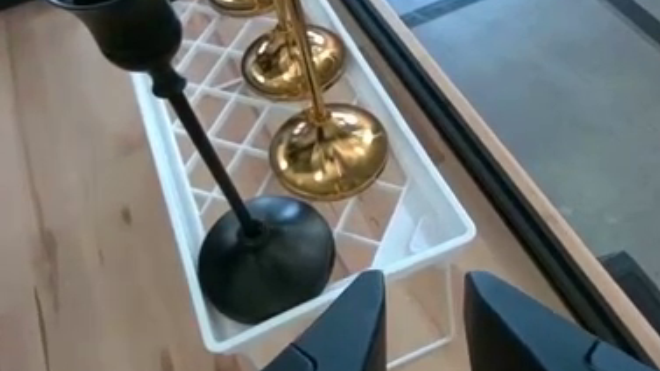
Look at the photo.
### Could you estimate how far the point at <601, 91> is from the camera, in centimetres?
158.0 centimetres

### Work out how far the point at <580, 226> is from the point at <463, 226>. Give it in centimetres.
119.9 centimetres

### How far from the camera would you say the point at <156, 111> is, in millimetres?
361 millimetres

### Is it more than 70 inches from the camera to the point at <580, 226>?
nope

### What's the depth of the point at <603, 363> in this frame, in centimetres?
6.6 centimetres

